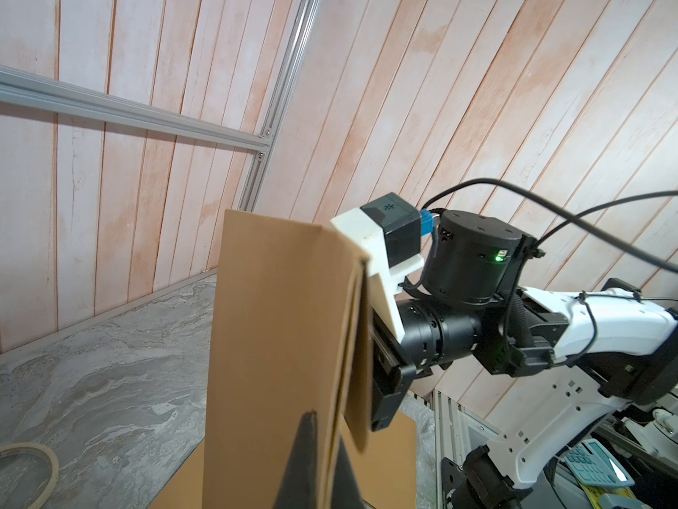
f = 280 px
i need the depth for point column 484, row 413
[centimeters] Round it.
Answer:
Its depth is about 81 centimeters.
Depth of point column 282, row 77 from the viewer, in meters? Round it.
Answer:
0.74 meters.
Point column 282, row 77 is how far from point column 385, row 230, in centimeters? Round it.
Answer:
That's roughly 74 centimeters.
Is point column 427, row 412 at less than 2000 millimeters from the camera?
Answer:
yes
